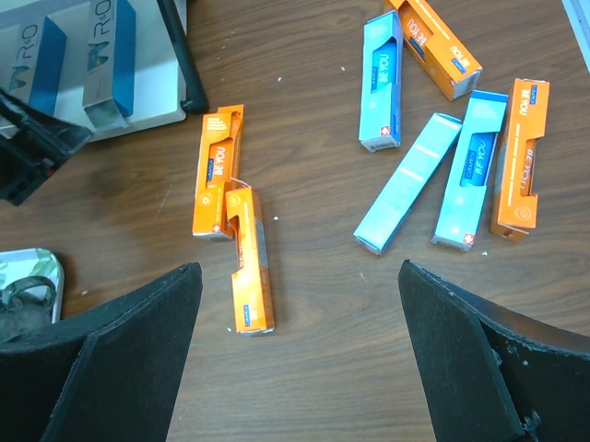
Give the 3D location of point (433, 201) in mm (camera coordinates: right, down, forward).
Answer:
(145, -28, 399)

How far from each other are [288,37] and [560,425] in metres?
0.535

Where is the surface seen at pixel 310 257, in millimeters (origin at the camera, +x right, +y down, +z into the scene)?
(9, 35, 415)

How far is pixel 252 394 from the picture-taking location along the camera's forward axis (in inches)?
15.44

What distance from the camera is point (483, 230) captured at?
380mm

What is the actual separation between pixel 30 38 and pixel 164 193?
1.042 feet

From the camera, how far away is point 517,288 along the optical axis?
0.358m

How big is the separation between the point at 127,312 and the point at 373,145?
0.364 metres

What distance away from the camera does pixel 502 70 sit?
0.418 meters

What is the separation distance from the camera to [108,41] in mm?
485

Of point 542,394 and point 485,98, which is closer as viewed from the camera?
point 542,394

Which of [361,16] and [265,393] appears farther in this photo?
[361,16]

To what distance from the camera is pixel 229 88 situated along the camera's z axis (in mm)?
501

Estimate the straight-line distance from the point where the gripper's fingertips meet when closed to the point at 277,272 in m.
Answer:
0.274

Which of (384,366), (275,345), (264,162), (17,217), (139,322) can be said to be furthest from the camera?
(17,217)

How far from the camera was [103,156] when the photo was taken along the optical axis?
0.524 metres

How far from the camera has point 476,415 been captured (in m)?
0.083

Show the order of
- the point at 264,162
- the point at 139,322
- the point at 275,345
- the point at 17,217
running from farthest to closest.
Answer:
1. the point at 17,217
2. the point at 264,162
3. the point at 275,345
4. the point at 139,322

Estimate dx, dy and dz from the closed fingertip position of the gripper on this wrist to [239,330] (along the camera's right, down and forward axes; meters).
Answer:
(-0.064, 0.090, 0.227)

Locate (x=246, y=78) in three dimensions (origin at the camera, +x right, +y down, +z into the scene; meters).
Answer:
(-0.077, -0.205, 0.499)

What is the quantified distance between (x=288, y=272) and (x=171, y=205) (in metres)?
0.185

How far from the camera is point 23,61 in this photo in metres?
0.514

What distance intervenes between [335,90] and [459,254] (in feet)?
0.825

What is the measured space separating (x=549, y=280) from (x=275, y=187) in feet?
1.017

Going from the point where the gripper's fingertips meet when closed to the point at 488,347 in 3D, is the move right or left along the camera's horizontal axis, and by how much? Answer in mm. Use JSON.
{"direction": "right", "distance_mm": 42}

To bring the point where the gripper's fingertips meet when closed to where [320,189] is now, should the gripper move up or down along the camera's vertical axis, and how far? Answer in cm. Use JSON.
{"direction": "up", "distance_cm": 6.2}

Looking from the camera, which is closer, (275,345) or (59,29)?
(275,345)
